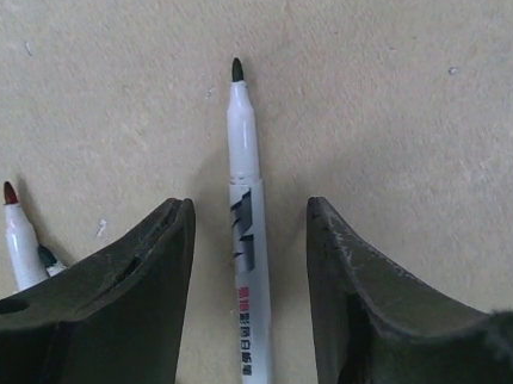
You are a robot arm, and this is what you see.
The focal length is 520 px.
Input: Estimate how much forward motion is left before the fingertips come level with the white pen at (241,136).
Output: 1.6cm
Input: Sideways adjustment for the white pen at (241,136)?
Output: left 0.3cm
